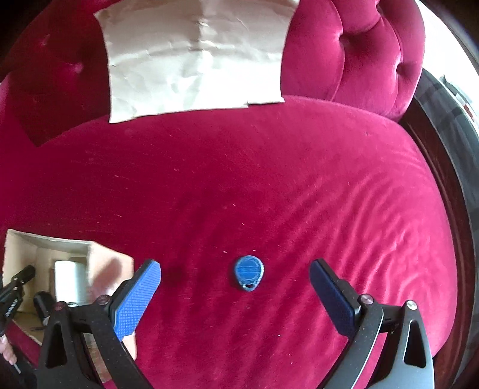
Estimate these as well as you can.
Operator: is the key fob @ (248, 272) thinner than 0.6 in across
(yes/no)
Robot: No
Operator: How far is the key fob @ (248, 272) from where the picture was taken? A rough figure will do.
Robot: About 16 cm
